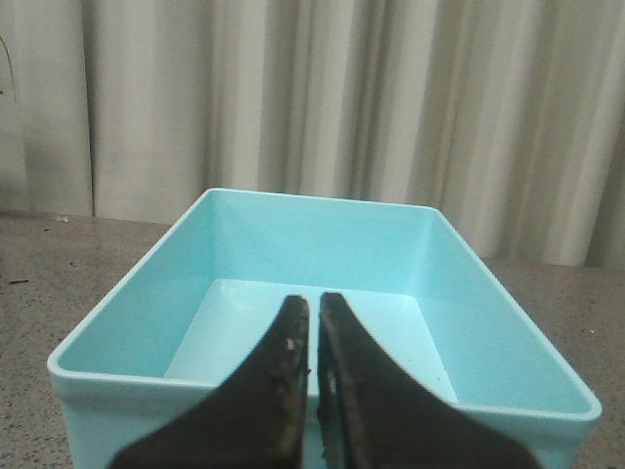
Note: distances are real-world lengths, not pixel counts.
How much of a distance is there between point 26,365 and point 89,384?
208 millimetres

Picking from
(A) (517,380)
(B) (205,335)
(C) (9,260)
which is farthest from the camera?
(C) (9,260)

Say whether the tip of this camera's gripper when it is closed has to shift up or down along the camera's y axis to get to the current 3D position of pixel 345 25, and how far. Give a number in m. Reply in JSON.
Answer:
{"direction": "up", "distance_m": 0.269}

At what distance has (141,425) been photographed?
0.208 metres

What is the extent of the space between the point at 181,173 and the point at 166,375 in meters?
0.362

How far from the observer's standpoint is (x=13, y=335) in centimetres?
40.0

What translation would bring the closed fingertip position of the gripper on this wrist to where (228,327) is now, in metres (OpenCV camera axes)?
(-0.075, 0.066, 0.309)

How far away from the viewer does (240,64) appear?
632mm

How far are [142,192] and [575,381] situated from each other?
58.9 centimetres

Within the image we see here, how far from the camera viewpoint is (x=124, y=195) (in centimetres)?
68.1

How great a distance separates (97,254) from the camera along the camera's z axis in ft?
1.845

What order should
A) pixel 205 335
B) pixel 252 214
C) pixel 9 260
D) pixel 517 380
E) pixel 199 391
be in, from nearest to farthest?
pixel 199 391 → pixel 517 380 → pixel 205 335 → pixel 252 214 → pixel 9 260

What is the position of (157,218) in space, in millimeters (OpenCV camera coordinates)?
(-220, 5, 683)

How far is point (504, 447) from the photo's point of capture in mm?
56

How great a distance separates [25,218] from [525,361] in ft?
2.105

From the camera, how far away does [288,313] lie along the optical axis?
100mm

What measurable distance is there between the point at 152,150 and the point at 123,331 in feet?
1.391

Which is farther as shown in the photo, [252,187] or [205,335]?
[252,187]

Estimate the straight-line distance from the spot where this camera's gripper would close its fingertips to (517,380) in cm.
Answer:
20.4

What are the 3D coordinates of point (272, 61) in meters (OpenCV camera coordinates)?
(-0.052, -0.199, 0.623)

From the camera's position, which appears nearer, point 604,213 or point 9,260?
point 9,260

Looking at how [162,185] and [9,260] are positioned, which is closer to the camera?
[9,260]

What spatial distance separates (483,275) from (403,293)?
183 mm

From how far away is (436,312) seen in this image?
0.436 m

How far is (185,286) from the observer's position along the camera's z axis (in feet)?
1.325

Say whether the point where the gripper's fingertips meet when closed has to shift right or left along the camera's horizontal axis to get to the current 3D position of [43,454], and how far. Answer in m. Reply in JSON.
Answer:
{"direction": "left", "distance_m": 0.159}

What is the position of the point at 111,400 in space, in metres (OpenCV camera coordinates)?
(-0.084, 0.077, 0.202)
